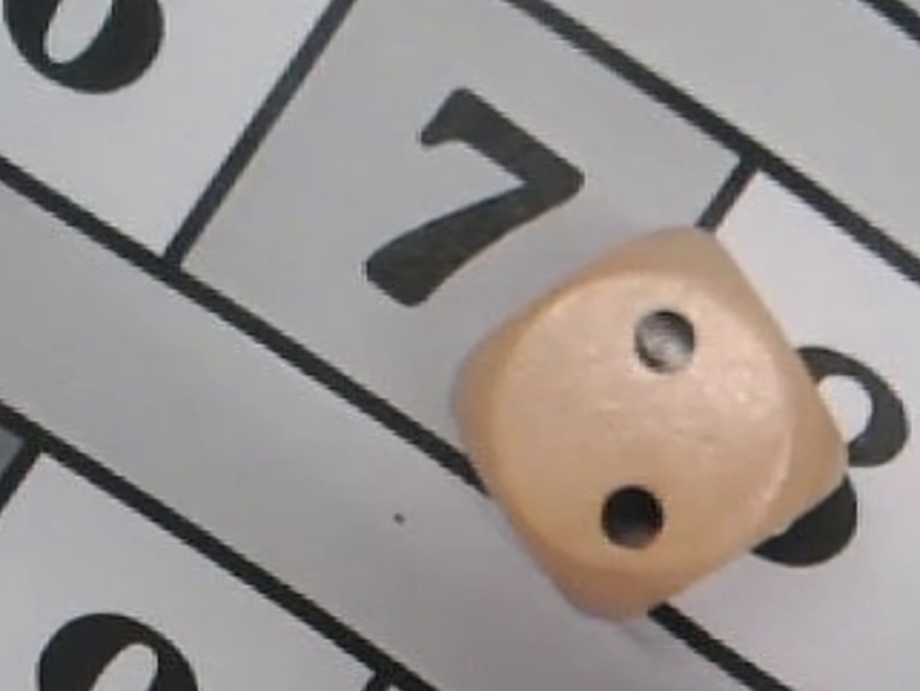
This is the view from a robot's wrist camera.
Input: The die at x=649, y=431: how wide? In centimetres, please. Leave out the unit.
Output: 2.9
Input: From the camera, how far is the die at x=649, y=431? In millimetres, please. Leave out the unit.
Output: 124
